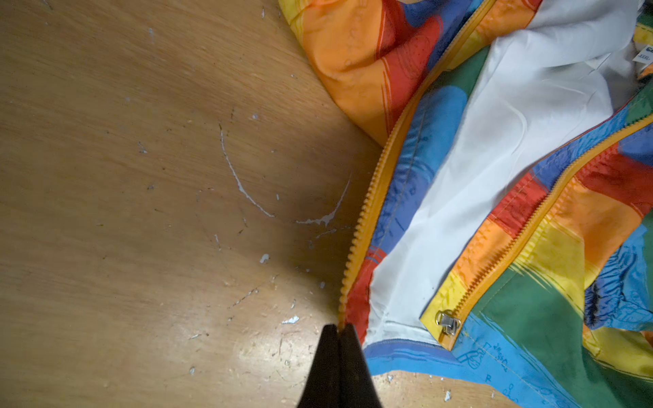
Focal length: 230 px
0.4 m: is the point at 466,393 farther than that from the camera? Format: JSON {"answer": false}
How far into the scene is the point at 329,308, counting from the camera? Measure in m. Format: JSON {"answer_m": 0.172}
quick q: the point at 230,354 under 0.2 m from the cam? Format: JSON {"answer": true}
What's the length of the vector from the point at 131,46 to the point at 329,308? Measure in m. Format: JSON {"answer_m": 0.211}
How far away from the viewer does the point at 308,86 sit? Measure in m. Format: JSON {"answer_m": 0.173}
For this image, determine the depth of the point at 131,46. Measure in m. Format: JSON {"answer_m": 0.146}
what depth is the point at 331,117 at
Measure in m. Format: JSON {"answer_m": 0.177}
